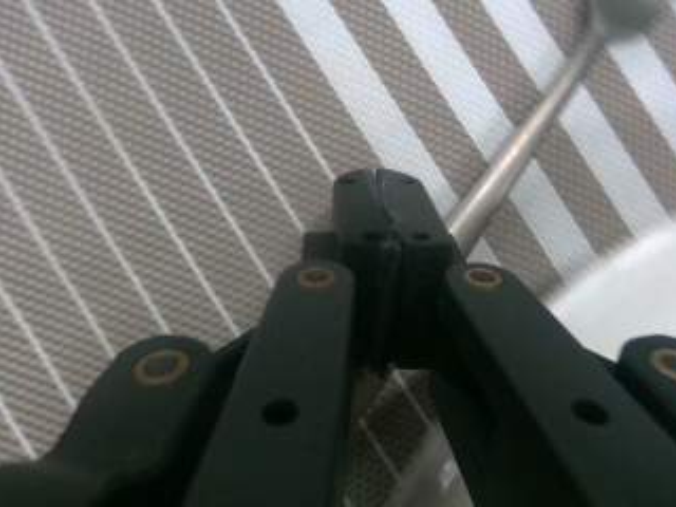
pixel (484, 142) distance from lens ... 4.3 inches
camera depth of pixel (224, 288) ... 4.0 inches
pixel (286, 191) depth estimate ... 4.1 inches
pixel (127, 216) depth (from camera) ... 3.9 inches
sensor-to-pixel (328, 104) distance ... 4.2 inches
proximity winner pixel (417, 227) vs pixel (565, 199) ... Pixel (417, 227)
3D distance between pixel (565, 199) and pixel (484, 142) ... 1.0 inches
